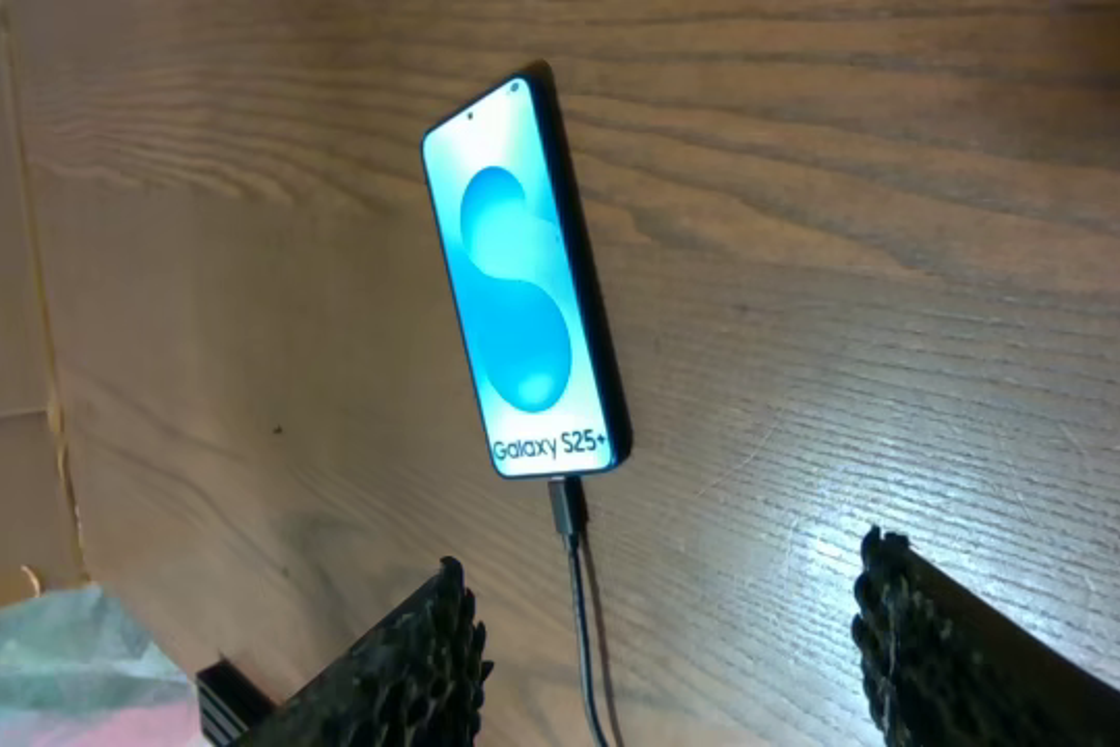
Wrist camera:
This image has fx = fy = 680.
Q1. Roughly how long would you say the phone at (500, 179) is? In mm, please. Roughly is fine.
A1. 157 millimeters

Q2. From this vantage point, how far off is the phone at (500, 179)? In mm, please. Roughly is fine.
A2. 271 millimeters

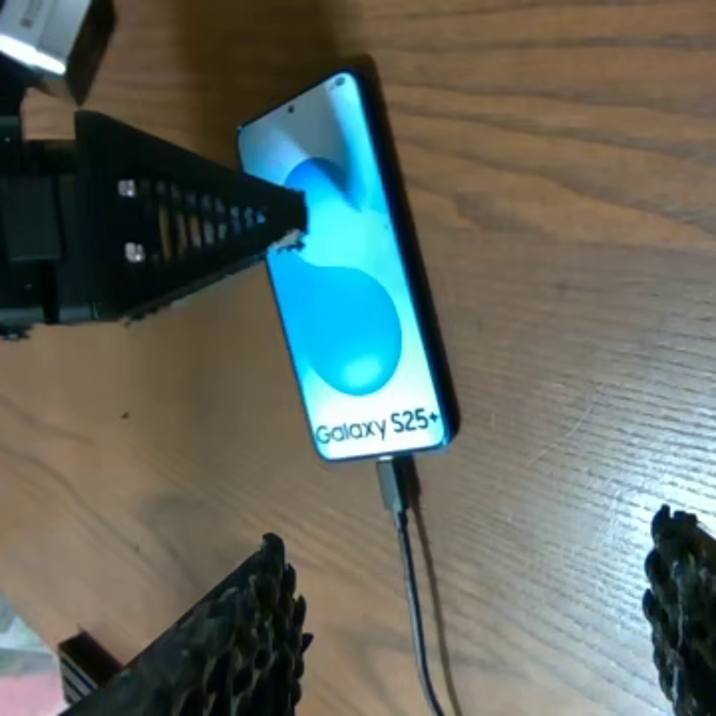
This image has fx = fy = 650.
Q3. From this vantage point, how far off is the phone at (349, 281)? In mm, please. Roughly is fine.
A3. 269 millimeters

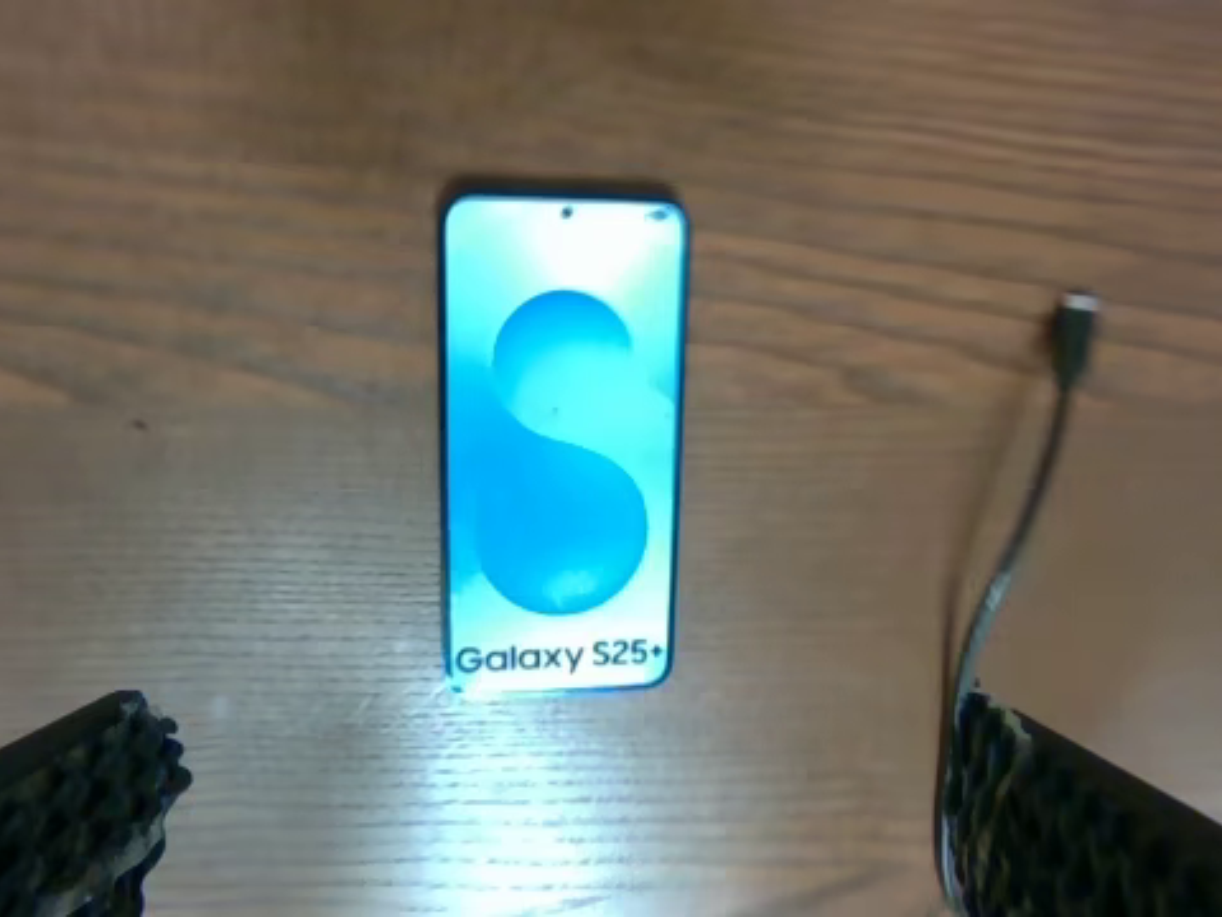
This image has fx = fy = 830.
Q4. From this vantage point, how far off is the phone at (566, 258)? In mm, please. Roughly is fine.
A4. 244 millimeters

